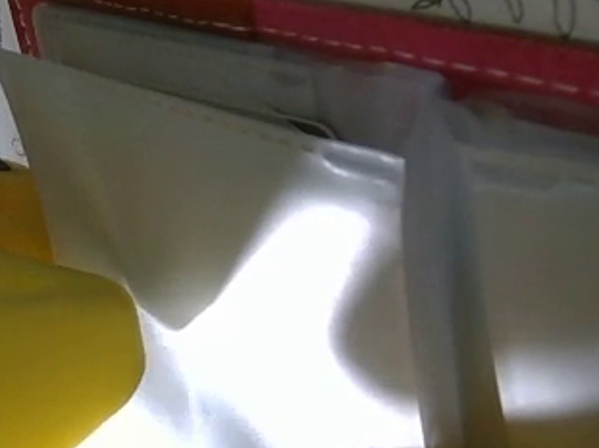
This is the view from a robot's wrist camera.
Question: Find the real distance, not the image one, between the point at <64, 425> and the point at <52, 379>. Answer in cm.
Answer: Approximately 0.7 cm

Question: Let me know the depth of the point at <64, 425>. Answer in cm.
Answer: Approximately 8.8 cm

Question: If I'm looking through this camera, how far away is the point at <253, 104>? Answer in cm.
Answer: Approximately 8.1 cm

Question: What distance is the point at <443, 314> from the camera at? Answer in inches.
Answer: Approximately 2.7 in

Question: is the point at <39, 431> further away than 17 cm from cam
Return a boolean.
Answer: False

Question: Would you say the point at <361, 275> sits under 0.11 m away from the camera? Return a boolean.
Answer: True

